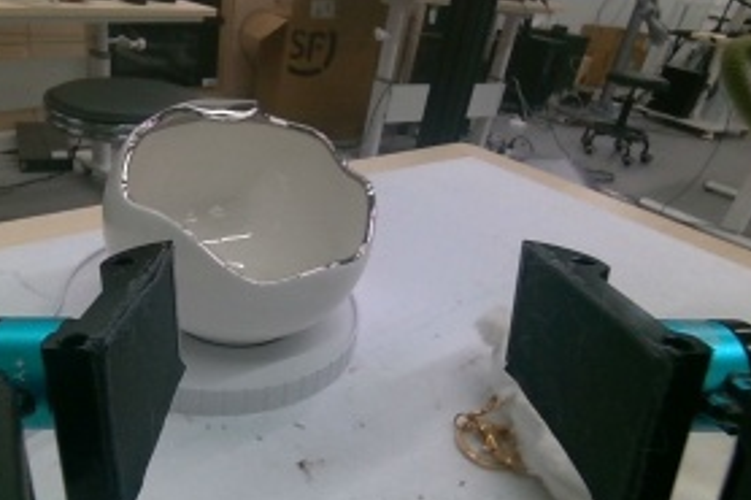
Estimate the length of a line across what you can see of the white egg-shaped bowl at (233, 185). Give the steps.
Real span ≈ 12.8 cm
Edge pixels: (144, 124), (329, 309)
Apparent span = √((329 − 144)² + (309 − 124)²) = 262 px
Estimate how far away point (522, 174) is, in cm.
67.4
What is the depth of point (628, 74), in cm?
331.2
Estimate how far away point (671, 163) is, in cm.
328.0
